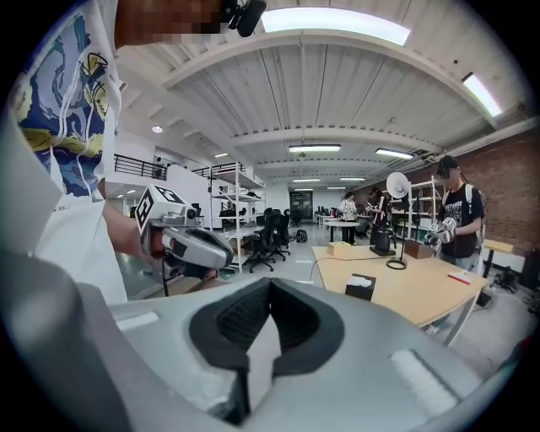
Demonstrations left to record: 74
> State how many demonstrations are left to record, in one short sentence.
There are 74 demonstrations left to record.
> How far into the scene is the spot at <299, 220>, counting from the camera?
17.0 ft
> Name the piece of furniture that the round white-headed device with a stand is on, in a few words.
On the light wooden table
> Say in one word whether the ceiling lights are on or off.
On
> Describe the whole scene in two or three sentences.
This is a wide fisheye view of a large workshop or office with a white ribbed ceiling, long ceiling lights and a brick wall on the right. A person in a black cap and black T-shirt stands by a light wooden table, with more people, shelves and black office chairs further back. Grey gripper parts fill the foreground, and someone in a blue patterned top is close by on the left.
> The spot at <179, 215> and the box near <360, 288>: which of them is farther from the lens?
the box near <360, 288>
